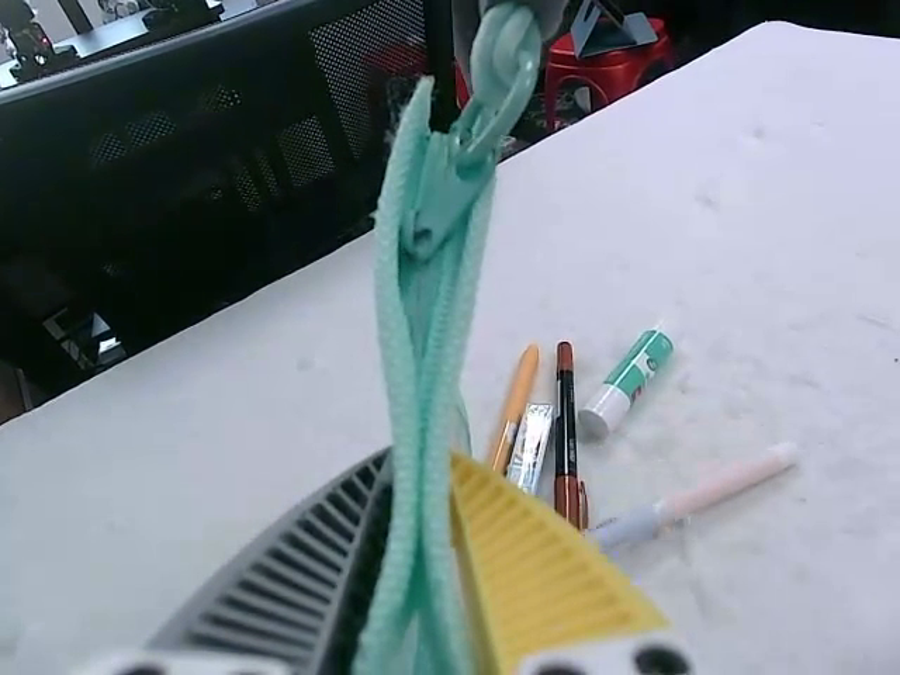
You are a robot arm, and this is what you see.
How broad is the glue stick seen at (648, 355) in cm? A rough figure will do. 2 cm
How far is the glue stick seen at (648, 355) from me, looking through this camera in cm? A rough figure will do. 35 cm
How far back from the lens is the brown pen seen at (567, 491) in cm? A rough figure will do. 31 cm
